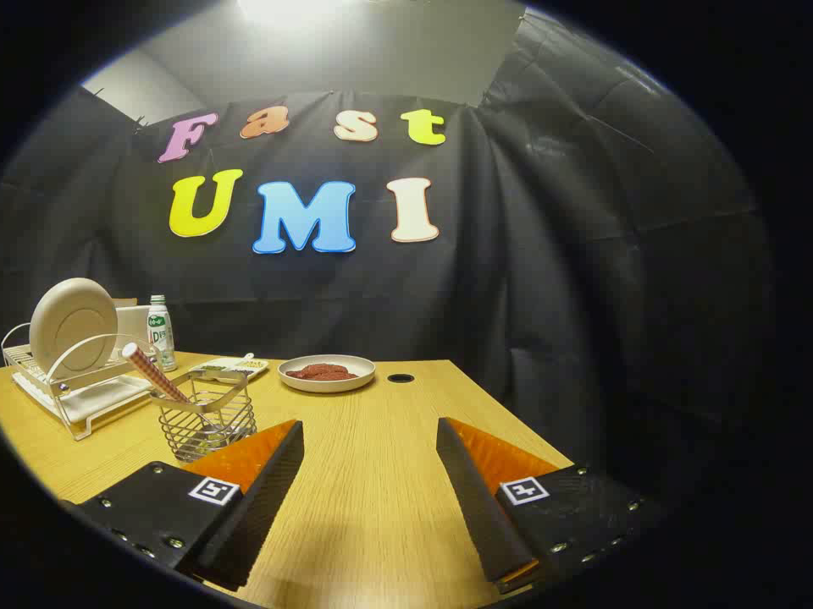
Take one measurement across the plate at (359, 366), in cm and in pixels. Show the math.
True size ~ 19.0 cm
Opposite edges: (279, 373), (373, 373)
Apparent size = 373 - 279 = 94 px
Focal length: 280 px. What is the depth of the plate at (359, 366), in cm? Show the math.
Distance = focal length * true size / apparent size = 280 * 19.0 / 94 = 56.6 cm
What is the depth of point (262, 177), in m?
0.854
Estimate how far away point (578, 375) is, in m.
0.557
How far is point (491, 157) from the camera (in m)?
0.878
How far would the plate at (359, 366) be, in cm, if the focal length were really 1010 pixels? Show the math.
Distance = focal length * true size / apparent size = 1010 * 19.0 / 94 = 204.1 cm
